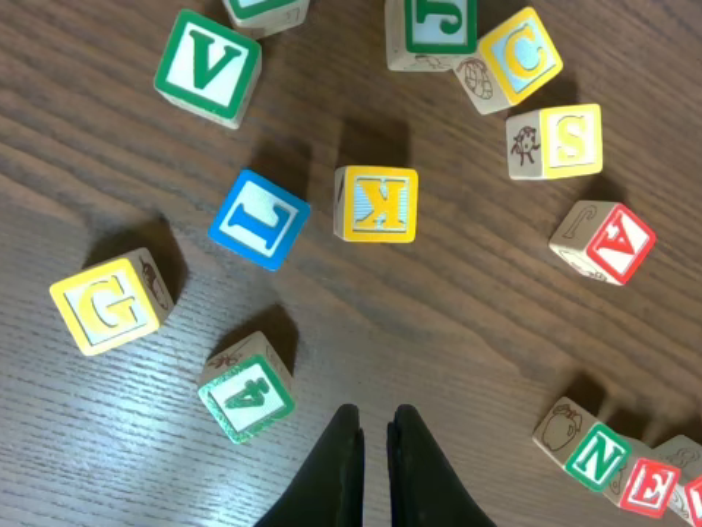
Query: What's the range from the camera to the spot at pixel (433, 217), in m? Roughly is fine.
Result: 0.23 metres
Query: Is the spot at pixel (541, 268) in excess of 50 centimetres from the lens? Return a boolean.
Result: false
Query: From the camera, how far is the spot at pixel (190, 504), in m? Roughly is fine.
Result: 0.23 metres
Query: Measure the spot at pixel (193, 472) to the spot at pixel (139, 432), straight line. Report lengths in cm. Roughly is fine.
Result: 3 centimetres
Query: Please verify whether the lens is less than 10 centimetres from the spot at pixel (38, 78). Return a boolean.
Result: false
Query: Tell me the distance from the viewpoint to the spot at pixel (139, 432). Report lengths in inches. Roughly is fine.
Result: 9 inches
